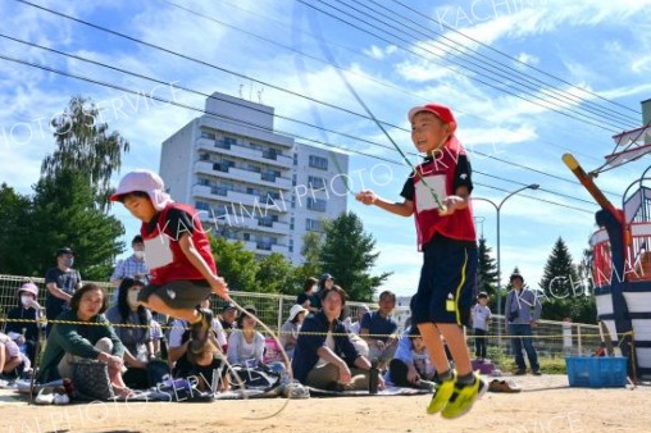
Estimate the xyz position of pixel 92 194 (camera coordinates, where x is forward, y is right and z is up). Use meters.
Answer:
(39.22, -13.62, 1.32)

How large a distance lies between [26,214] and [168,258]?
37178mm

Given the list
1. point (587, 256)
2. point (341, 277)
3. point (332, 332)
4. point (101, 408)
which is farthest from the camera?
point (587, 256)

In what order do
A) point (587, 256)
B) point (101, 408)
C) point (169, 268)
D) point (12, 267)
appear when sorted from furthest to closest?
point (587, 256)
point (12, 267)
point (101, 408)
point (169, 268)

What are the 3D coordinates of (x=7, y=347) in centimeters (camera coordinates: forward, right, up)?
(904, -427, -176)

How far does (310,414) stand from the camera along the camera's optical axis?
5.54m

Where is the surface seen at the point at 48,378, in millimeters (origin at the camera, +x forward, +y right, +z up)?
(7163, -2947, -1722)

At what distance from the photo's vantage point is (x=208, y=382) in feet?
25.7

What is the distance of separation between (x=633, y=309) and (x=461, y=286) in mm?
9778

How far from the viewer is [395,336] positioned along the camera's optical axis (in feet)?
34.3

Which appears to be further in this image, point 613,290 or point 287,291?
point 287,291

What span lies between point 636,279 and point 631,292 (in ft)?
0.88

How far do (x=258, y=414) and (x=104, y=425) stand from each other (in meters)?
1.42

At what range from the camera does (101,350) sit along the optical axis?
7.24 metres

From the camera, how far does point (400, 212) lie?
15.7ft

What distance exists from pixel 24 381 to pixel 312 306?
206 inches

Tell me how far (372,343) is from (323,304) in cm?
219

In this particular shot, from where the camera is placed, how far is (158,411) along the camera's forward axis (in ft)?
19.1

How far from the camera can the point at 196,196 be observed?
7599 cm

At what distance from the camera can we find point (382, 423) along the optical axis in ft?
16.3

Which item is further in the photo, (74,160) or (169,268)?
(74,160)

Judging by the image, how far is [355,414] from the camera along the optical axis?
5.52m
